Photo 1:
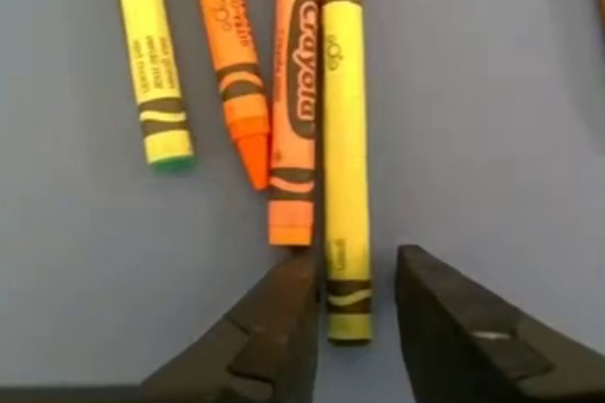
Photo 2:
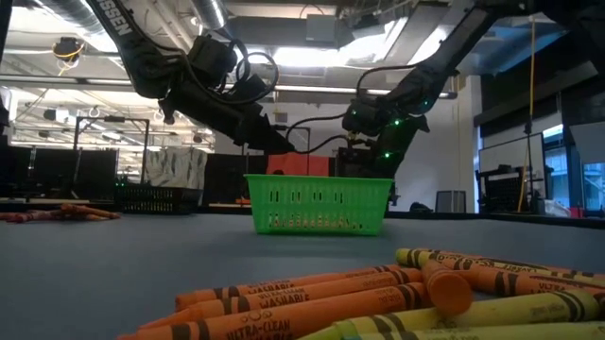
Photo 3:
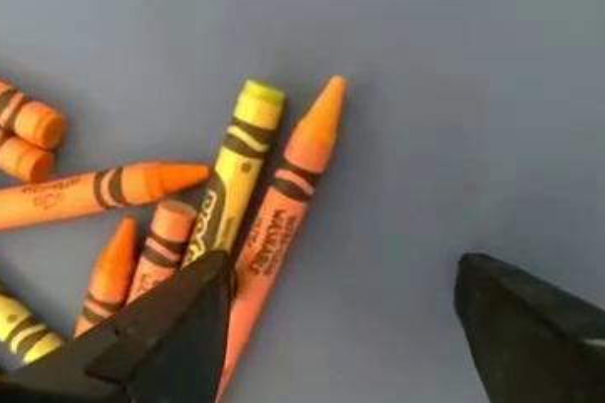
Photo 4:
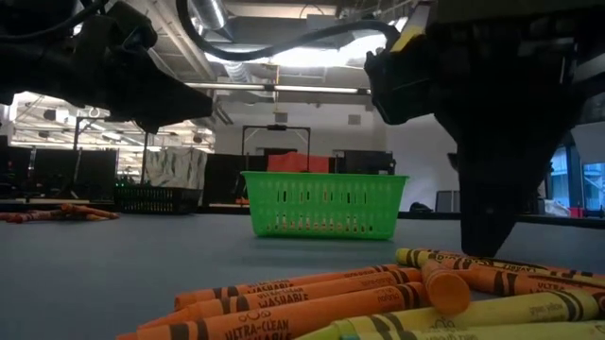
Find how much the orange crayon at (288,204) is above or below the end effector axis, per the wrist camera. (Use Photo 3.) up: 0.016 m
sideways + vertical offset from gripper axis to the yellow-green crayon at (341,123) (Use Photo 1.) left: 0.003 m; up: 0.032 m
